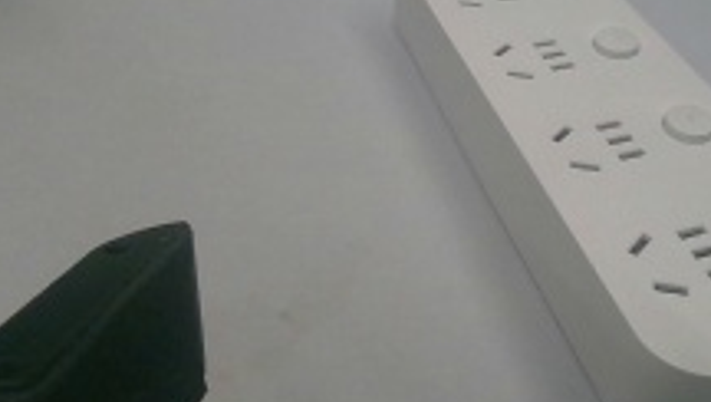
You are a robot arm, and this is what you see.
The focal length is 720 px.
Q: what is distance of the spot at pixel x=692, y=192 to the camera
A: 174 mm
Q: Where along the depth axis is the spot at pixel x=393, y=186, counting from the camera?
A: 225 mm
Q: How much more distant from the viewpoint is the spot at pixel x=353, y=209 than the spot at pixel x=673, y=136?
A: 29 mm
